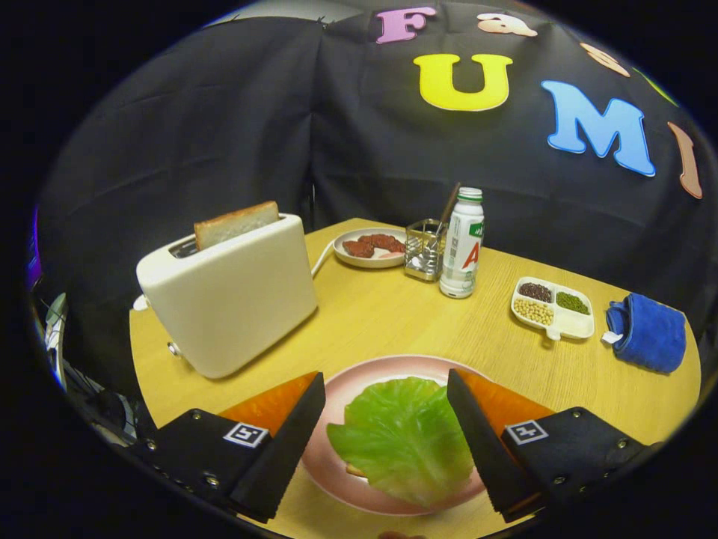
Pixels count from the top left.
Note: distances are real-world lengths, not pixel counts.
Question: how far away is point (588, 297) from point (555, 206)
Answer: 304 millimetres

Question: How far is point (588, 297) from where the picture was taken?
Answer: 329 millimetres

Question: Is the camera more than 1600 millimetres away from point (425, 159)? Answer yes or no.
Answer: No

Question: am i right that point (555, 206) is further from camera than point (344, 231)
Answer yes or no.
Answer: No

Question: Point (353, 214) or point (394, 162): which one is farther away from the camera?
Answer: Point (353, 214)

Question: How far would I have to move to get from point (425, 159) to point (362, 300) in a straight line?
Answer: 549 millimetres

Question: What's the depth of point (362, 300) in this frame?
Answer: 420 millimetres

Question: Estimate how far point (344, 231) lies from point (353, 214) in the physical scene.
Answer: 212 millimetres

